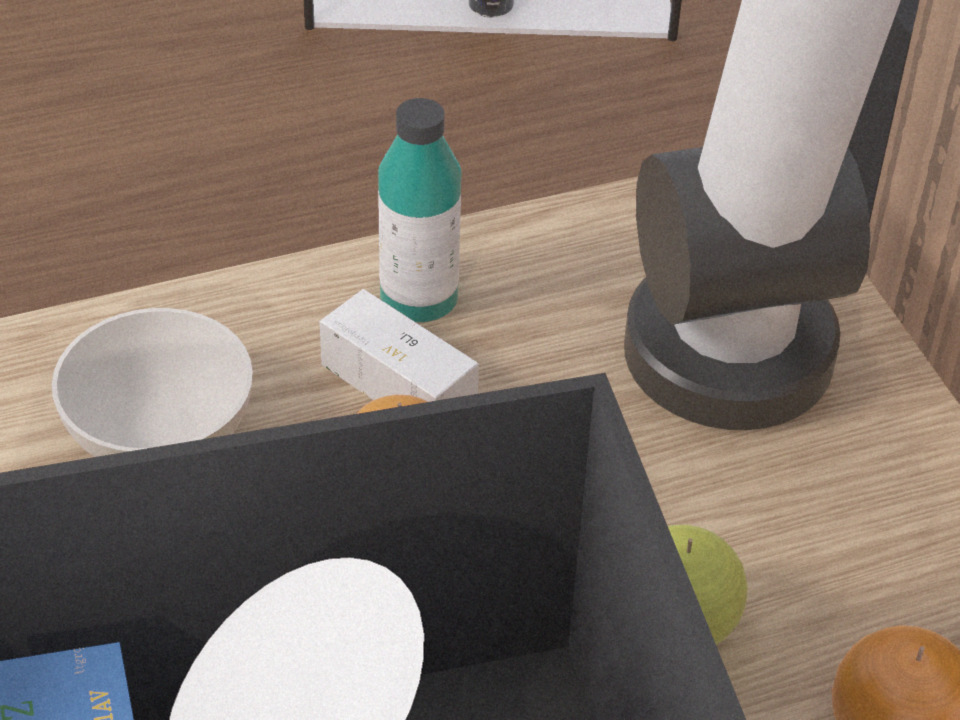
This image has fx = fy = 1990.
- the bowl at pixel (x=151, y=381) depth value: 1.27 meters
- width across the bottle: 0.05 meters
